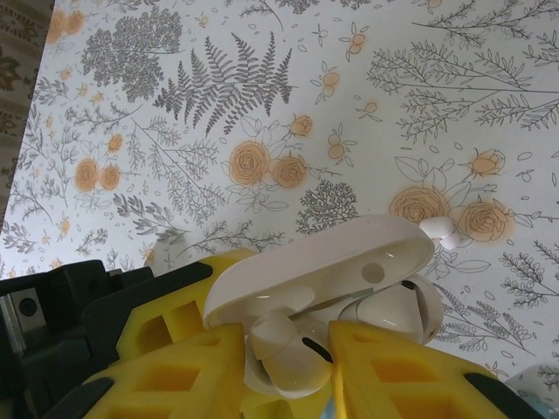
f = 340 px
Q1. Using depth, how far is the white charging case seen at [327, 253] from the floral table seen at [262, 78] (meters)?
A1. ~0.262 m

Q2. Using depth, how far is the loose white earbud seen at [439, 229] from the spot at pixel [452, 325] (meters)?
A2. ~0.066 m

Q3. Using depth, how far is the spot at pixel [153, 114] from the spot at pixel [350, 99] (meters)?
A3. ~0.210 m

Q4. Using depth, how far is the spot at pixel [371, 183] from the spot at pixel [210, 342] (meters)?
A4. ~0.204 m

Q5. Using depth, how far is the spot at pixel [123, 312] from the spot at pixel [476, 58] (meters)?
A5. ~0.265 m

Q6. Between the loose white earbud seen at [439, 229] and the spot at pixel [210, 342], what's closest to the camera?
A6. the spot at pixel [210, 342]

